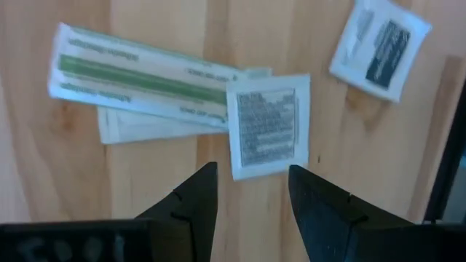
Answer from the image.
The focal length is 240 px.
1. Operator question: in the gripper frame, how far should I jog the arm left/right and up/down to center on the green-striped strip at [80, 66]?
Left 8.1cm and up 4.7cm
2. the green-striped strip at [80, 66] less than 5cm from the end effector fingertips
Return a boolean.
False
